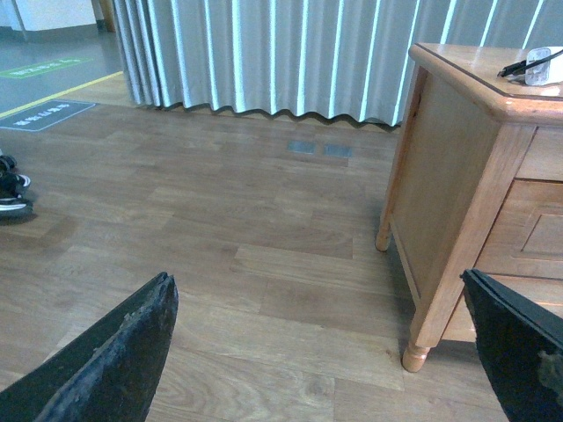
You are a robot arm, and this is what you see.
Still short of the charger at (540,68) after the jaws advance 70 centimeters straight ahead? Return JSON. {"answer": false}
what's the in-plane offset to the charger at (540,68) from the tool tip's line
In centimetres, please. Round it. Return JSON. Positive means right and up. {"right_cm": 29, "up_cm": 1}
